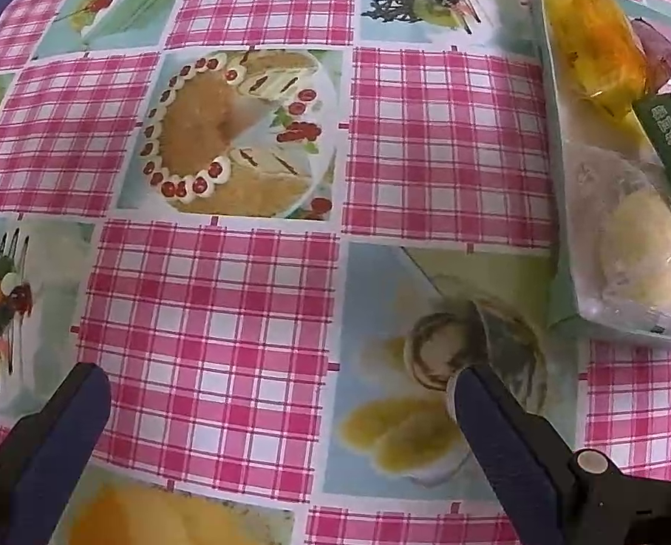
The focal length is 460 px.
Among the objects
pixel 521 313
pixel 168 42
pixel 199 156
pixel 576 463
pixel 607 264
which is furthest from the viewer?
pixel 168 42

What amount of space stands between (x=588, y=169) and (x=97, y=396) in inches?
8.37

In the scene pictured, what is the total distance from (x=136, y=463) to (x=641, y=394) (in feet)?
0.806

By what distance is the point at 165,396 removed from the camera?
0.632ft

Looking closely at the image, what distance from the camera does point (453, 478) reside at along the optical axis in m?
0.179

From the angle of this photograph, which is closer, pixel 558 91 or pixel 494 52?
pixel 558 91

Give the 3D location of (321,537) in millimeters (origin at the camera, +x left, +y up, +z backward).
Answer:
(3, -114, -172)

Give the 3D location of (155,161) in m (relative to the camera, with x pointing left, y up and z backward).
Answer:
(0.098, 0.060, -0.230)

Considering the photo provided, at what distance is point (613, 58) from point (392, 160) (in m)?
0.137

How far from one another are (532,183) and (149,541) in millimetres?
257

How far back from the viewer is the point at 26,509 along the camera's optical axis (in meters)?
0.060

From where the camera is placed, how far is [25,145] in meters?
0.238

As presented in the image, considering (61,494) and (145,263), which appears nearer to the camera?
(61,494)

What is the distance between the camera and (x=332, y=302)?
0.672 feet

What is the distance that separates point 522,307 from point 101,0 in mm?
367

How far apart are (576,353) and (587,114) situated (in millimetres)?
118

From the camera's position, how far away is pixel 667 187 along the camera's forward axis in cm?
16.9

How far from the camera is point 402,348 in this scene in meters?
0.198

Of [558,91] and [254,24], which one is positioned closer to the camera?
[558,91]

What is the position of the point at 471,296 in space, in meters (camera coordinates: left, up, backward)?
(-0.063, -0.011, -0.204)

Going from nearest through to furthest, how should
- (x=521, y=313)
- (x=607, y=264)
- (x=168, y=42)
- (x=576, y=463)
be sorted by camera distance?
(x=576, y=463)
(x=607, y=264)
(x=521, y=313)
(x=168, y=42)

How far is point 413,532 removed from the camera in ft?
0.561

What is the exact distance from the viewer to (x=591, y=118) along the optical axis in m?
0.198
